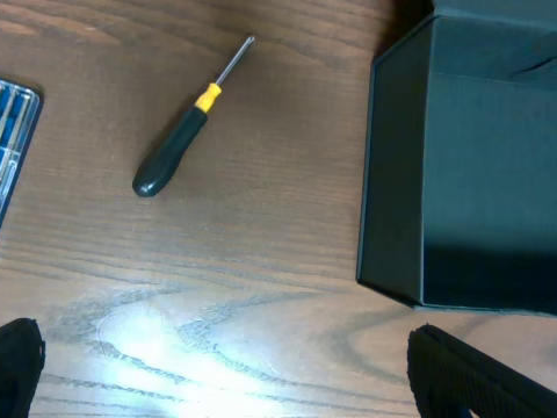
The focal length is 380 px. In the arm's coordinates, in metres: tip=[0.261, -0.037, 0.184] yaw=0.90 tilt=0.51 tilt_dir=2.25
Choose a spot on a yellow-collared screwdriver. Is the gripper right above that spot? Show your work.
Yellow-collared screwdriver: pixel (157, 170)
Spot straight below the gripper: (194, 264)
Error right in the image ≈ -0.029 m
Error up in the image ≈ 0.069 m
Image right, in the arm's axes = (cos(yaw), sin(yaw)) = (cos(0.90), sin(0.90)) = (0.622, 0.783)
Image up, in the arm's axes = (-sin(yaw), cos(yaw)) = (-0.783, 0.622)
Move = error right × image right + error up × image up = -0.029 × (0.622, 0.783) + 0.069 × (-0.783, 0.622) = (-0.072, 0.020) m
New position = tip + move = (0.261, -0.037) + (-0.072, 0.020) = (0.189, -0.017) m
Distance to move = √((-0.072)² + 0.020²) = 0.075 m
Lined up (within 0.02 m)? 0.075 ≥ 0.02, so no
